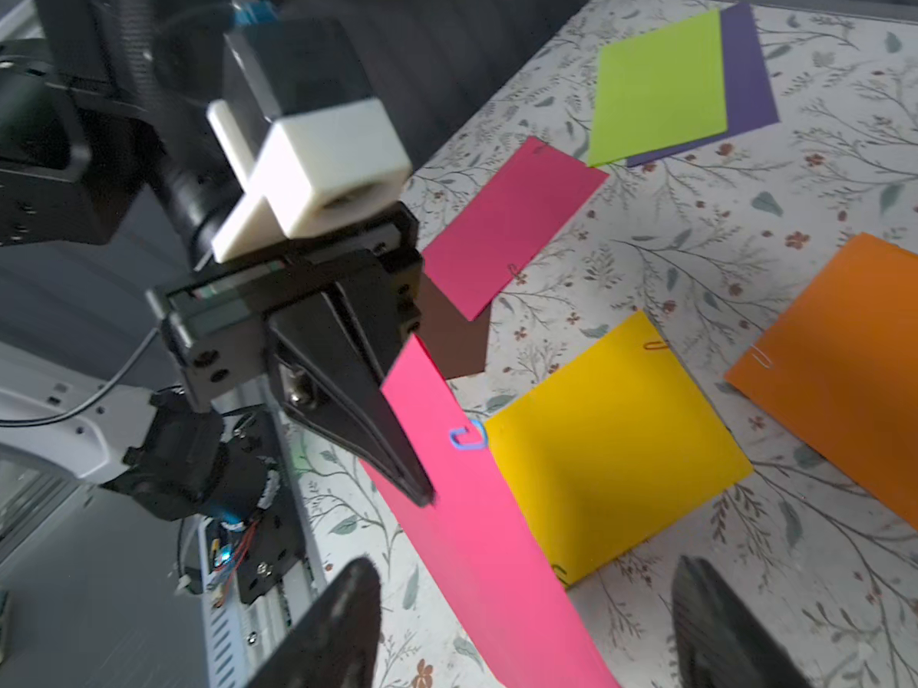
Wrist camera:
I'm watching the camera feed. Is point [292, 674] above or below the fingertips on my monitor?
below

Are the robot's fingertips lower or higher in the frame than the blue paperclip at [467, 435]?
lower

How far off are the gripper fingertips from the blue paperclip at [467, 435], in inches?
2.5 in

